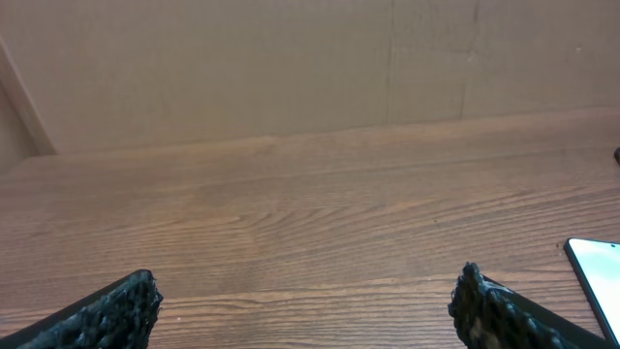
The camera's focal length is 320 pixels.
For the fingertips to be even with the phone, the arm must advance 0.16 m.
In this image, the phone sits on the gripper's right.
